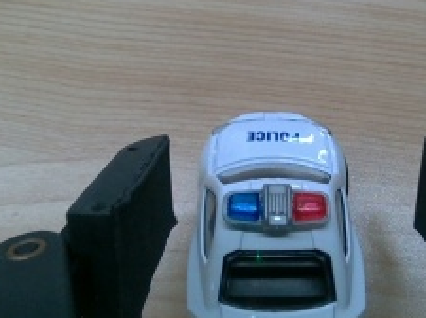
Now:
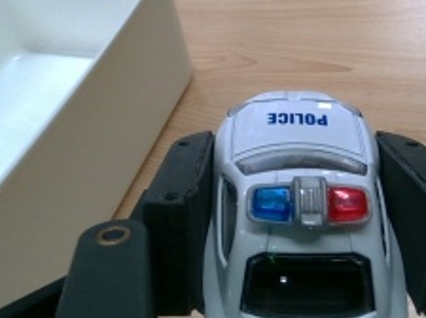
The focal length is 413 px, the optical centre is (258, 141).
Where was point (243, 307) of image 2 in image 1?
on the gripper
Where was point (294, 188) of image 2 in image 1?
moved
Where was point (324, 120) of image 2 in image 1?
moved
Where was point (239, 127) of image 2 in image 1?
moved
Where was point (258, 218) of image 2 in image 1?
moved
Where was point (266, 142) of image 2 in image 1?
moved
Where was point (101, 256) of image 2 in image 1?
on the gripper
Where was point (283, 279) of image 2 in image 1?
moved
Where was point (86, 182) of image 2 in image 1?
out of view
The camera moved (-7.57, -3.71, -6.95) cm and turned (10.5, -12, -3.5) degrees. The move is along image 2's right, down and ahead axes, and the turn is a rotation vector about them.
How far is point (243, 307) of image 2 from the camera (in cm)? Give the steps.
Same point in image 1: it moves with the camera, so can't triangulate
Depth: about 7.3 cm
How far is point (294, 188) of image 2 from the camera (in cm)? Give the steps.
Same point in image 1: it moved, so can't triangulate
Depth: about 7.6 cm
